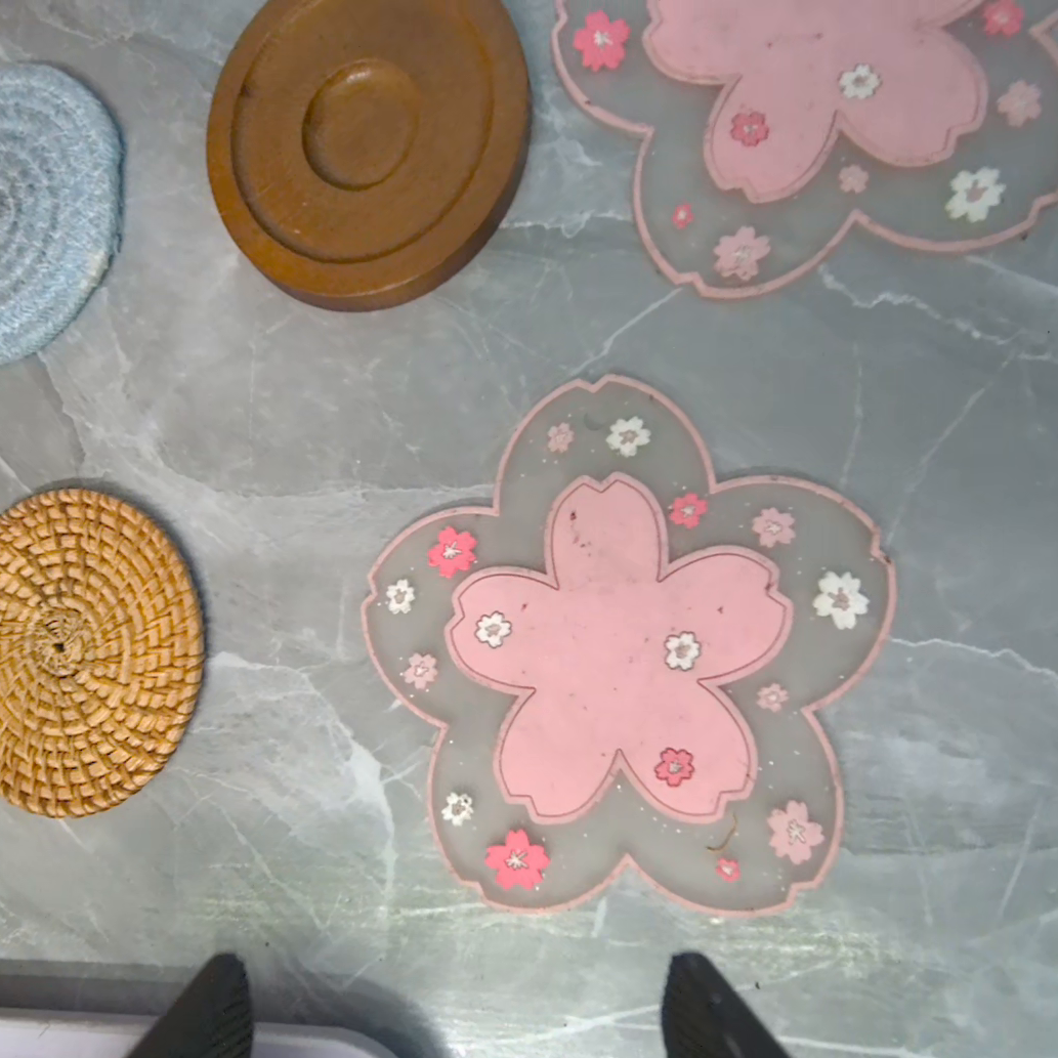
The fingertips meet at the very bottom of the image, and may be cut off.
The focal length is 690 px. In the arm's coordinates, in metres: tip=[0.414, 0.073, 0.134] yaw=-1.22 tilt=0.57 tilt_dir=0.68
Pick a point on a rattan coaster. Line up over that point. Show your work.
Rattan coaster: at (72, 637)
Going straight down, the gripper lands at: (541, 807)
Error right in the picture ≈ -0.166 m
Error up in the picture ≈ 0.049 m
Picture right, in the arm's axes = (cos(yaw), sin(yaw)) = (cos(-1.22), sin(-1.22)) = (0.344, -0.939)
Picture up, in the arm's axes = (-sin(yaw), cos(yaw)) = (0.939, 0.344)
Move = error right × picture right + error up × picture up = -0.166 × (0.344, -0.939) + 0.049 × (0.939, 0.344) = (-0.011, 0.173) m
Goal = tip + move = (0.414, 0.073) + (-0.011, 0.173) = (0.403, 0.246) m
Distance to move = √((-0.011)² + 0.173²) = 0.173 m
Already lined up (within 0.02 m)? 0.173 ≥ 0.02, so no
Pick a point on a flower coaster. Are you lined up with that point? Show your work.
Flower coaster: at (625, 625)
Going straight down, the gripper lands at: (541, 807)
Error right in the picture ≈ 0.026 m
Error up in the picture ≈ 0.052 m
Picture right, in the arm's axes = (cos(yaw), sin(yaw)) = (cos(-1.22), sin(-1.22)) = (0.344, -0.939)
Picture up, in the arm's axes = (-sin(yaw), cos(yaw)) = (0.939, 0.344)
Move = error right × picture right + error up × picture up = 0.026 × (0.344, -0.939) + 0.052 × (0.939, 0.344) = (0.058, -0.007) m
Goal = tip + move = (0.414, 0.073) + (0.058, -0.007) = (0.472, 0.066) m
Distance to move = √(0.058² + (-0.007)²) = 0.058 m
Lined up (within 0.02 m)? 0.058 ≥ 0.02, so no
